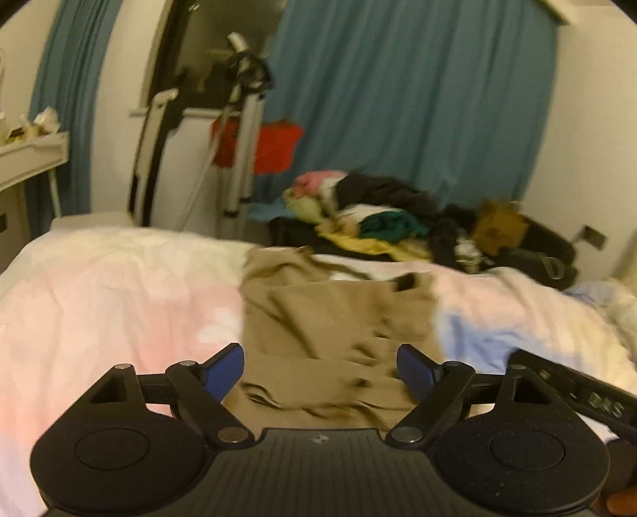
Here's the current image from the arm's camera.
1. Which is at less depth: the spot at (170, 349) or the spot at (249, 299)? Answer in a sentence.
Out of the spot at (170, 349) and the spot at (249, 299), closest to the camera is the spot at (170, 349).
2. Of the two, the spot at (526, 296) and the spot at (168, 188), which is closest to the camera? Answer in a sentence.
When the spot at (526, 296) and the spot at (168, 188) are compared by distance to the camera, the closer is the spot at (526, 296).
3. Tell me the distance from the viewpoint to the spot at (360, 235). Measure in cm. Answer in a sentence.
The depth of the spot at (360, 235) is 112.9 centimeters.
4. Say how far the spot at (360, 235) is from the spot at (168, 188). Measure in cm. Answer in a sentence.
As the crow flies, the spot at (360, 235) to the spot at (168, 188) is 102.2 centimeters.
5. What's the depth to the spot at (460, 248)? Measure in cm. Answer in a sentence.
The spot at (460, 248) is at a depth of 125.0 centimeters.
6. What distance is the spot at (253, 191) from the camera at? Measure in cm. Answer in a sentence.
The spot at (253, 191) has a depth from the camera of 132.2 centimeters.
